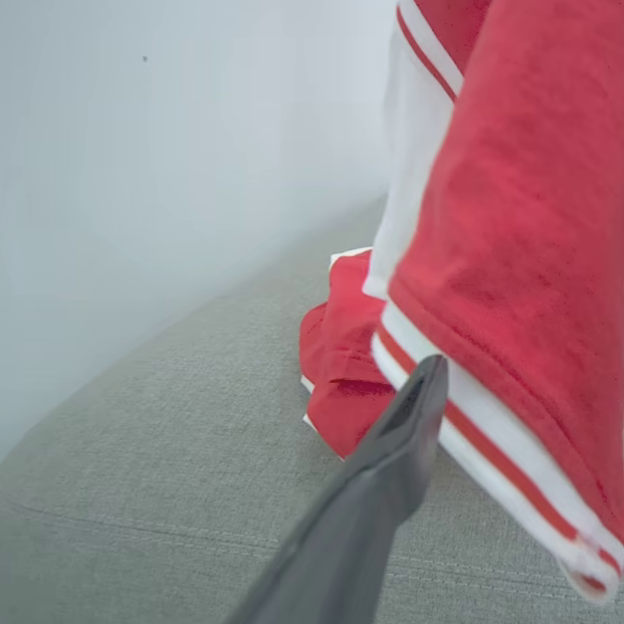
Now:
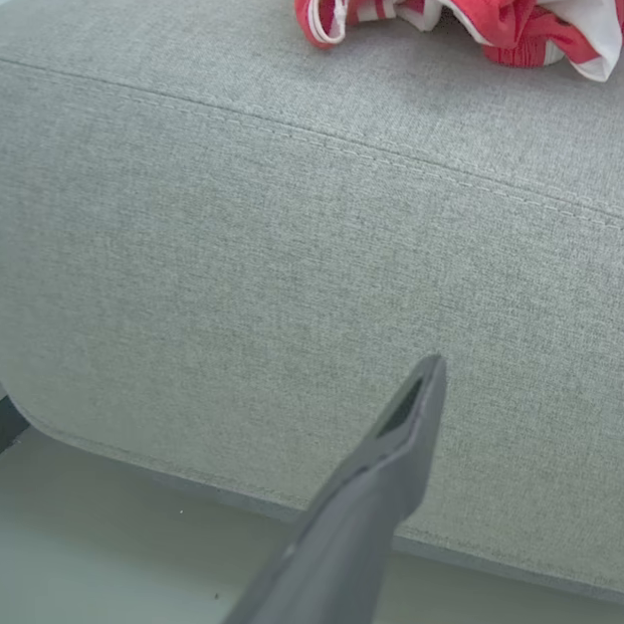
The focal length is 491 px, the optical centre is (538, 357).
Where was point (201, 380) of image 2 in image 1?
out of view
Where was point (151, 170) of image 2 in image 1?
[138, 587]
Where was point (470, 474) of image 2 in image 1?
out of view
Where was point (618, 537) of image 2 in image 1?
out of view
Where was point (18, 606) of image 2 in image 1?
out of view
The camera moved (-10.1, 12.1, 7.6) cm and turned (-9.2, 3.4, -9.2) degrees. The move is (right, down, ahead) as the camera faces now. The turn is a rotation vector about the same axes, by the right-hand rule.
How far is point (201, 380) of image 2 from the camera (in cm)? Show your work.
Match in image 1: out of view, so can't triangulate
Depth ≈ 20.0 cm
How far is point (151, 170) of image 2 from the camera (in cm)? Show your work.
Match in image 1: (138, 587)
Lens distortion: too large to triangulate
Depth ≈ 18.6 cm
